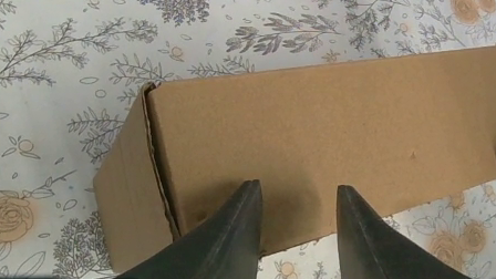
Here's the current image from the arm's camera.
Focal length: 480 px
The approach depth from the fingertips to the box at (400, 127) is about 41 mm.
Measured left/right from the fingertips, the box sits 39 mm to the right.
